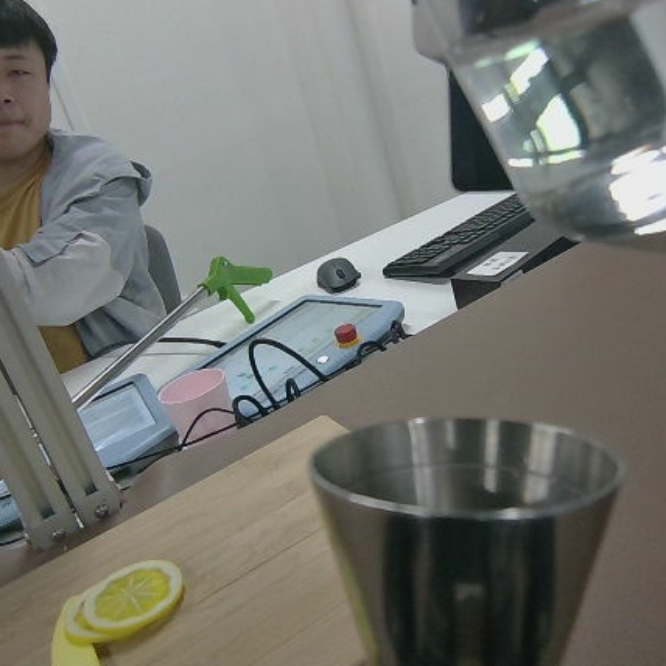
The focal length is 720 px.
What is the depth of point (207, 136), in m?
2.49
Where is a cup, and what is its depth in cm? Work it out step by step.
Position in the image: (466, 525)
Edge pixels: (335, 553), (595, 553)
Size in the image = 595 - 335 = 260 px
Physical size ≈ 4.6 cm
Depth = focal length × physical size / size in the image = 720 × 4.6 / 260 = 12.7 cm
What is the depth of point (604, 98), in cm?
14.4
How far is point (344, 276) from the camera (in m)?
1.22
